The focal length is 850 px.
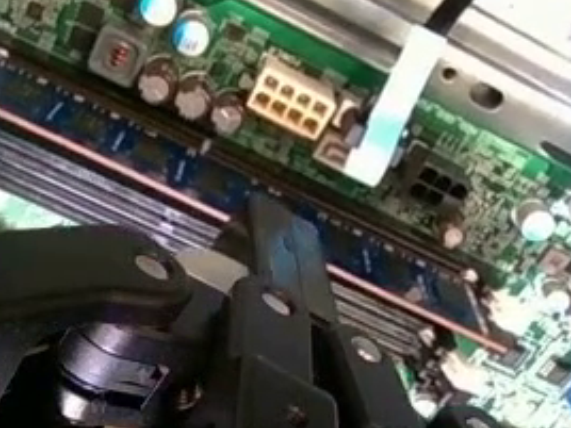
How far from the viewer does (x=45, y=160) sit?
0.20 metres

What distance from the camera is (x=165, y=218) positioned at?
21.0cm

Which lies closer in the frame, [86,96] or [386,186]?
[86,96]

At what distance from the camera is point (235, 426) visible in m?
0.08

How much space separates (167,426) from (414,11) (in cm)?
13.7

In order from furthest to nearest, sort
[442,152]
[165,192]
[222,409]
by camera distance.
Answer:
[442,152] → [165,192] → [222,409]

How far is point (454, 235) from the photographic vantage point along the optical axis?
20.9 centimetres

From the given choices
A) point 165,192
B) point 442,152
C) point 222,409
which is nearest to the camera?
point 222,409

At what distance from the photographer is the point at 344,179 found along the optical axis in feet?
0.70

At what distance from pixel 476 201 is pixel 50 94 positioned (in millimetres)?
108

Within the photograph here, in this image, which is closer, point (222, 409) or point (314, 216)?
point (222, 409)

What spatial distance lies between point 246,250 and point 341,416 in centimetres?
4.2

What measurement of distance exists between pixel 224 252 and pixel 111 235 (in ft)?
0.12

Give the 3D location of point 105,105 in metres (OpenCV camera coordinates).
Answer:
(-0.042, -0.025, 0.194)

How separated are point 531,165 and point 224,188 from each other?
0.08 metres

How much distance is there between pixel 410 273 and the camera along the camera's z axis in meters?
0.20

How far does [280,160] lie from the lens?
211mm

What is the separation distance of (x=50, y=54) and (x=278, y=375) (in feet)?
0.42

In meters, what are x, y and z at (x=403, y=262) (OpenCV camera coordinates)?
(0.028, 0.012, 0.205)

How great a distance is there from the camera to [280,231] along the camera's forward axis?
0.15m

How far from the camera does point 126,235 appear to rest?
0.12 meters

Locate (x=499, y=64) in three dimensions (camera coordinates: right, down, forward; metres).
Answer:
(0.053, -0.037, 0.217)
